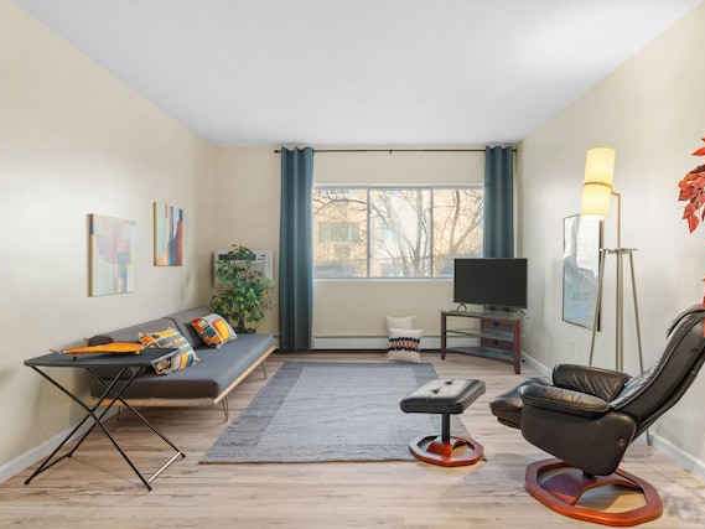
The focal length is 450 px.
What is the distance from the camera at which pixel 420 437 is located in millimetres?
3053

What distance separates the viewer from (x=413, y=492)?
243 centimetres

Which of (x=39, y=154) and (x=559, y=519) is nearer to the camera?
(x=559, y=519)

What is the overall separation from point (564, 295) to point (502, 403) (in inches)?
89.1

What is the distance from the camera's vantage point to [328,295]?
6.06 metres

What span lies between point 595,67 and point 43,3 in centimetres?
377

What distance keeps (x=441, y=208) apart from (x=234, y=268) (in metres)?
2.82

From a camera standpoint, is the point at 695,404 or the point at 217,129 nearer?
the point at 695,404

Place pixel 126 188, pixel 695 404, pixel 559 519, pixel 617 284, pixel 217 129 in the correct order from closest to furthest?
pixel 559 519, pixel 695 404, pixel 617 284, pixel 126 188, pixel 217 129

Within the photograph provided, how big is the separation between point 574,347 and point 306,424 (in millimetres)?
2592

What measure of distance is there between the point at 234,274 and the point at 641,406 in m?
4.44

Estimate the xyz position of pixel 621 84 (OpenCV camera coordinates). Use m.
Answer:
(2.05, -1.37, 3.36)

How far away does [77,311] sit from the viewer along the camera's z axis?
10.6ft

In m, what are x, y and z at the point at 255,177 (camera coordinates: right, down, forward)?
(-1.28, -1.16, 6.02)

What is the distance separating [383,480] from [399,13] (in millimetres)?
2776

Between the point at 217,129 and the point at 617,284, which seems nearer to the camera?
the point at 617,284

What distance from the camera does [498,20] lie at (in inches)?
110

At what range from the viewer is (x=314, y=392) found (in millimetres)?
4268

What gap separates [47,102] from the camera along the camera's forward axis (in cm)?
297

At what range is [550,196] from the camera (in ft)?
15.5

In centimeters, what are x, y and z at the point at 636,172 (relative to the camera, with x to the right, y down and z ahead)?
(204, -66, 316)

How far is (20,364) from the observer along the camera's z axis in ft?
9.02

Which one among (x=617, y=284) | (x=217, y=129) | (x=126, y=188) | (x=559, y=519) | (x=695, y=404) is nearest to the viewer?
(x=559, y=519)
